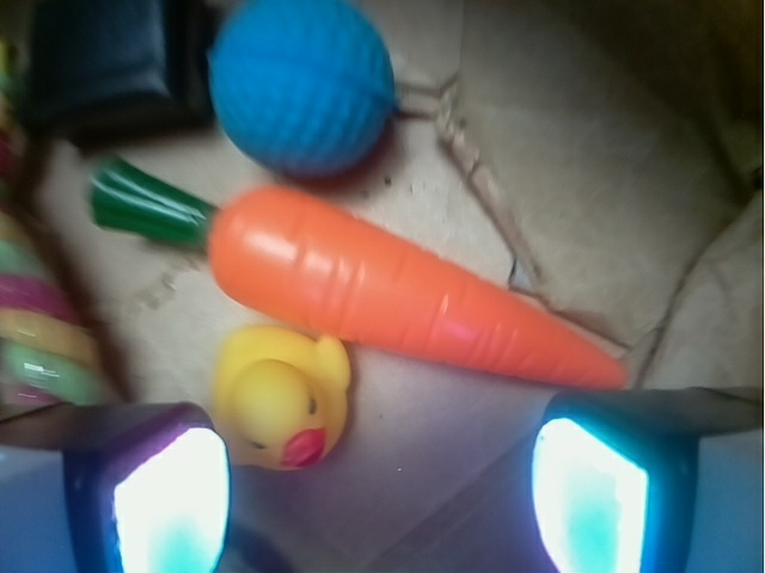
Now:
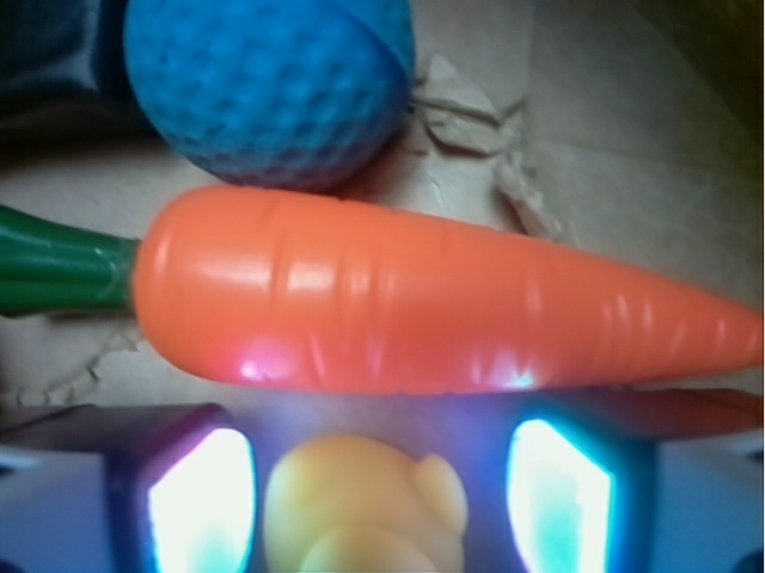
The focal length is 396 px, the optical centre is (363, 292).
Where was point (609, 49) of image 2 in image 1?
[519, 31]
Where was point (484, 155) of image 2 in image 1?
[430, 117]
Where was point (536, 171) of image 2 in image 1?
[465, 122]
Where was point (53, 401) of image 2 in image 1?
[142, 309]
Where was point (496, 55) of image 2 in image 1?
[436, 45]
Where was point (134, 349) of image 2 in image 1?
[197, 269]
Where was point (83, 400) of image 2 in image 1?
[163, 306]
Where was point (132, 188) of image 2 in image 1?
[188, 160]
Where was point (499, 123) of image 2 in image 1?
[439, 93]
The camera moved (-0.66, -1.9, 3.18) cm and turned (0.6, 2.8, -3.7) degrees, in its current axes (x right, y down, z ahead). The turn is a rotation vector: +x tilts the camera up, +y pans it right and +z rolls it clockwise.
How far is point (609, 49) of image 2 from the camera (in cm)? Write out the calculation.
In image 1: (519, 31)
Lens distortion: too large to triangulate
Estimated depth ≈ 7.2 cm
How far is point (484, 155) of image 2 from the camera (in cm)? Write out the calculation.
In image 1: (430, 117)
Lens distortion: small
Without the rotation = (430, 117) rotated by (-0.6, -2.8, 3.7) degrees = (421, 127)
Parallax in x = 421 - 484 = -63 px
Pixels from centre = 421 - 363 = 58 px
Depth = (focal length × move right - pixels from centre × move ahead) / parallax = (396 × (-0.66) - 58 × 3.18) / (-63) = (-261.36 - 184.44) / (-63) = -445.8 / (-63) = 7.1 cm
